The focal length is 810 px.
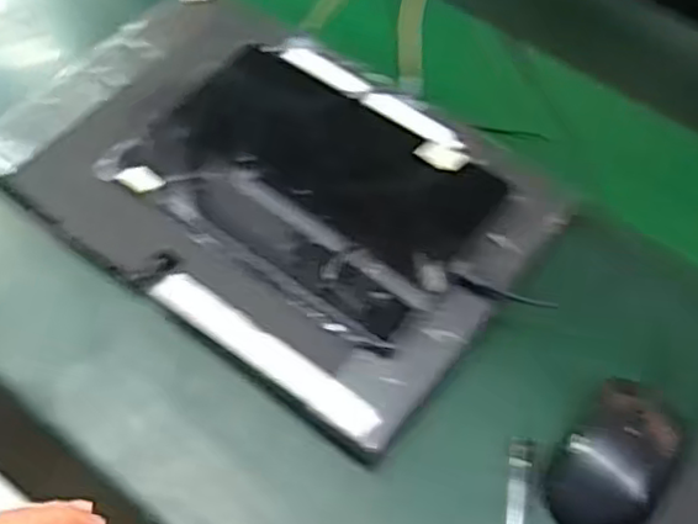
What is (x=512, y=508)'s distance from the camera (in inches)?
19.50

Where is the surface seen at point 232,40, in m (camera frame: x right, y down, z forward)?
(-0.097, -0.185, 0.670)

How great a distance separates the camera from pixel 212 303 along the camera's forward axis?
0.545 meters

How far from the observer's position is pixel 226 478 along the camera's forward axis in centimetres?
50.8

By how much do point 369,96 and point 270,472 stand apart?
294 mm

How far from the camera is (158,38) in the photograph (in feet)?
2.257

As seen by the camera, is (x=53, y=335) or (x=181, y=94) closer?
(x=53, y=335)

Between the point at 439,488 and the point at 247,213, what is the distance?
0.234 m

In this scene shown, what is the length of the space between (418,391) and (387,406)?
0.072ft

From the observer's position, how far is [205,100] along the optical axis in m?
0.630

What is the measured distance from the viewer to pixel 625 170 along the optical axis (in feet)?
2.424

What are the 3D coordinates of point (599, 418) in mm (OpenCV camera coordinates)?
(158, 99, 513)

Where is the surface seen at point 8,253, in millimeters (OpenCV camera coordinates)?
(-248, -6, 583)

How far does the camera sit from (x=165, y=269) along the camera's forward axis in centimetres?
55.3

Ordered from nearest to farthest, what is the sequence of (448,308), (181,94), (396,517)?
(396,517), (448,308), (181,94)

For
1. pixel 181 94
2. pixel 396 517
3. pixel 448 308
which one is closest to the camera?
pixel 396 517

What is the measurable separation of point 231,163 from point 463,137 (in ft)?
0.583

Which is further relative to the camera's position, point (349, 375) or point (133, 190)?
point (133, 190)

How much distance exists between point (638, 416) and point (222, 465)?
26.1cm

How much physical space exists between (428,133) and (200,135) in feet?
0.571

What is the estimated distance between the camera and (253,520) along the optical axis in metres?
0.493

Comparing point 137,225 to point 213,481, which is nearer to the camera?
point 213,481

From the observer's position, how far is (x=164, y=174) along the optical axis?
587mm
